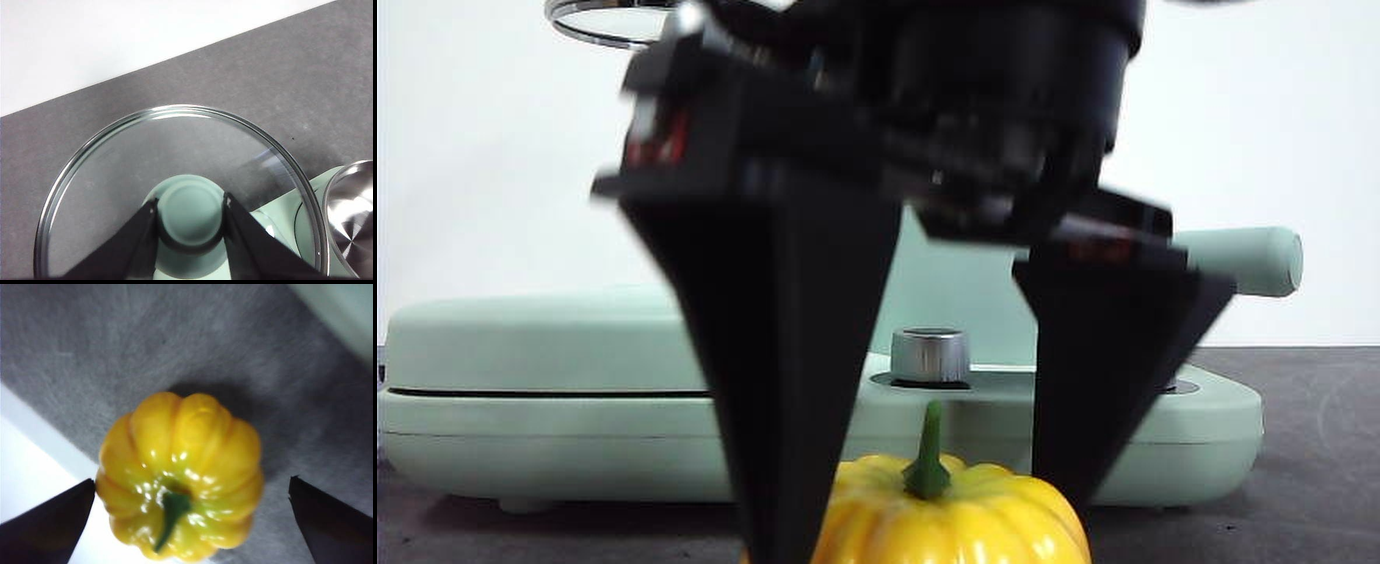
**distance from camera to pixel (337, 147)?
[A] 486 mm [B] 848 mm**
A

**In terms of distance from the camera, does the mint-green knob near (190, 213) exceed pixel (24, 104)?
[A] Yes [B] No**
B

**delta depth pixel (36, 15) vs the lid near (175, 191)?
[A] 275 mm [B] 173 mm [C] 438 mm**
A

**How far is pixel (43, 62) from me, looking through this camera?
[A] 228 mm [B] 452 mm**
B

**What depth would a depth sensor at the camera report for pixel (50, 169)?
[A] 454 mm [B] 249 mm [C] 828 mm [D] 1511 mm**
A

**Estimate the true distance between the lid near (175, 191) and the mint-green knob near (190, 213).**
11 mm

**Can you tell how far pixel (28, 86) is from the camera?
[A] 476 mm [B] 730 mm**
A

